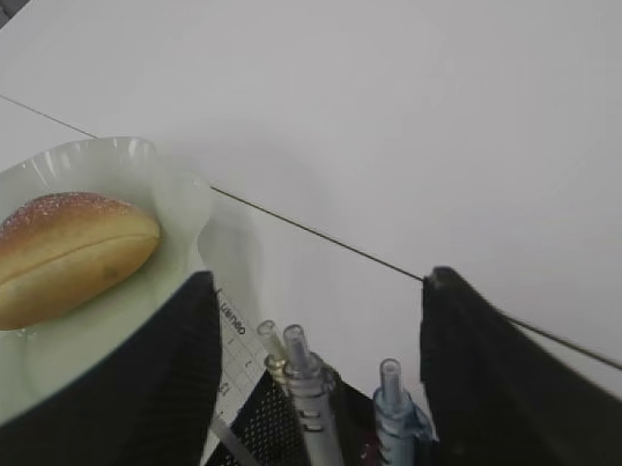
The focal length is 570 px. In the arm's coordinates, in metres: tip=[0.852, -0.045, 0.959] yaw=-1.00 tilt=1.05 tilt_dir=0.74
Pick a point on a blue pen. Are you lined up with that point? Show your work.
Blue pen: at (404, 426)
Spot straight below the gripper: (421, 429)
Gap right in the image: about 0.008 m (measured parallel to the ground, though from here the point appears left of the landing spot)
Gap up in the image: about -0.018 m
Image right, in the arm's axes = (cos(yaw), sin(yaw)) = (cos(-1.00), sin(-1.00)) = (0.540, -0.841)
Image up, in the arm's axes = (-sin(yaw), cos(yaw)) = (0.841, 0.540)
Move = gap right * image right + gap up * image up = 0.008 * (0.540, -0.841) + (-0.018) * (0.841, 0.540) = (-0.011, -0.016) m
New position = tip + move = (0.852, -0.045) + (-0.011, -0.016) = (0.841, -0.061) m
Distance to move = sqrt((-0.011)^2 + (-0.016)^2) = 0.019 m
Lined up (within 0.02 m)? 0.019 < 0.02, so yes
